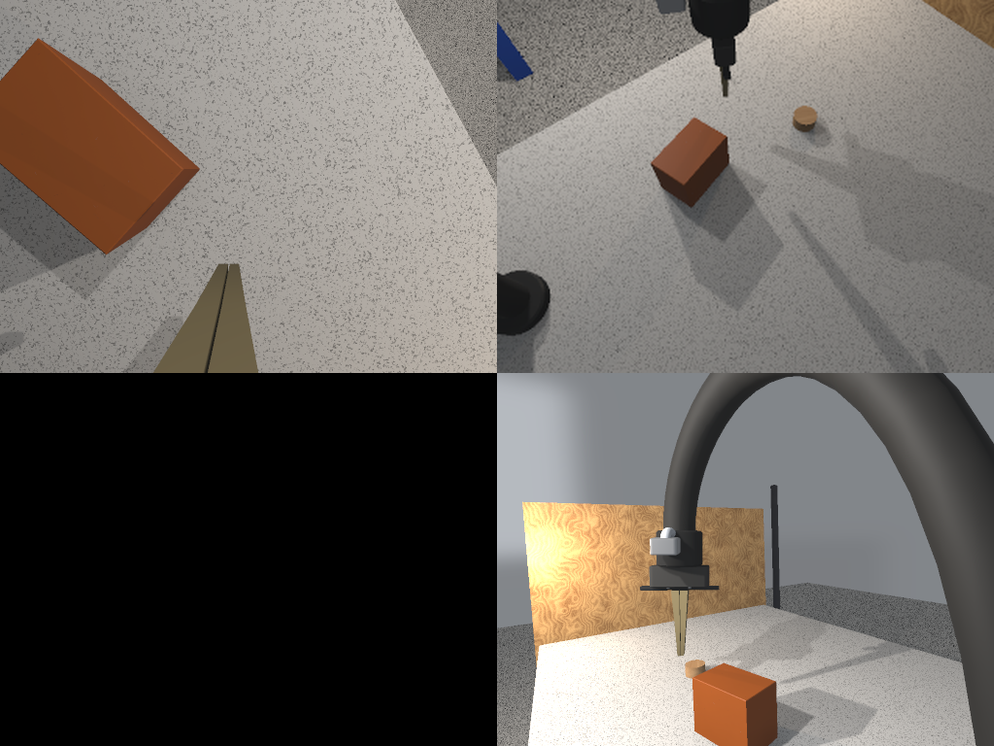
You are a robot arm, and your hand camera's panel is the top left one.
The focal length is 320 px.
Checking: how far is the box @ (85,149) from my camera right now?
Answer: approximately 17.7 centimeters
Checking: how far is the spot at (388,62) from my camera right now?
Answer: approximately 26.4 centimeters
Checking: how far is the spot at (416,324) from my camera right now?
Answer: approximately 27.8 centimeters
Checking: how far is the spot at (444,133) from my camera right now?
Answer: approximately 26.9 centimeters
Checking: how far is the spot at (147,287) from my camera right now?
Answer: approximately 26.7 centimeters
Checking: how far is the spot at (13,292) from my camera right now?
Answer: approximately 26.3 centimeters
